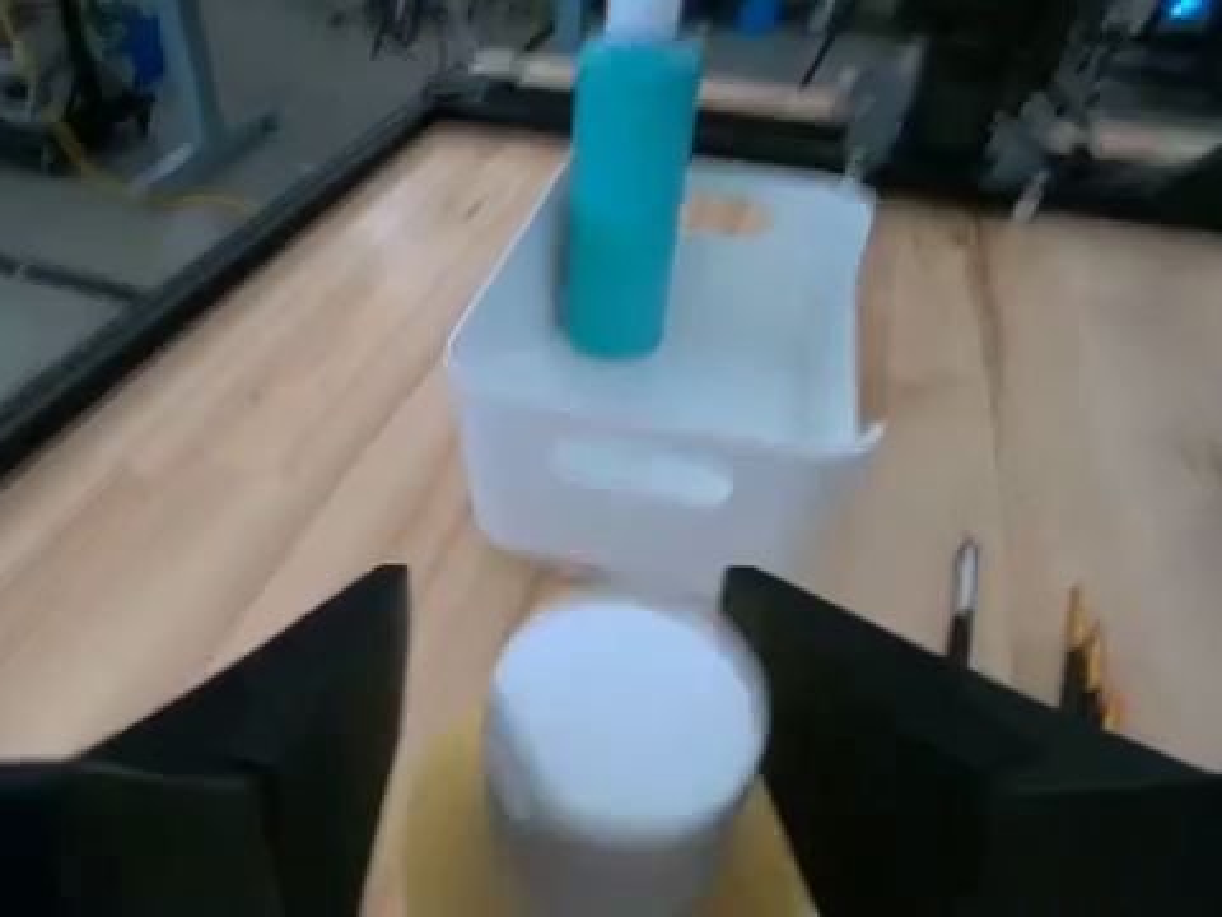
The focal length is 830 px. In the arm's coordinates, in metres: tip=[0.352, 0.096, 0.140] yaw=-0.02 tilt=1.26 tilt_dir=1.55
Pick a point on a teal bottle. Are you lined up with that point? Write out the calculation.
Teal bottle: pixel (625, 189)
Spot straight below the gripper: below the image
Gap right in the image ≈ 0.042 m
Gap up in the image ≈ 0.265 m
Image right, in the arm's axes = (cos(yaw), sin(yaw)) = (cos(-0.02), sin(-0.02)) = (1.000, -0.020)
Image up, in the arm's axes = (-sin(yaw), cos(yaw)) = (0.020, 1.000)
Move = gap right × image right + gap up × image up = 0.042 × (1.000, -0.020) + 0.265 × (0.020, 1.000) = (0.047, 0.264) m
New position = tip + move = (0.352, 0.096) + (0.047, 0.264) = (0.399, 0.360) m
Distance to move = √(0.047² + 0.264²) = 0.268 m
Lined up (within 0.02 m)? 0.268 ≥ 0.02, so no
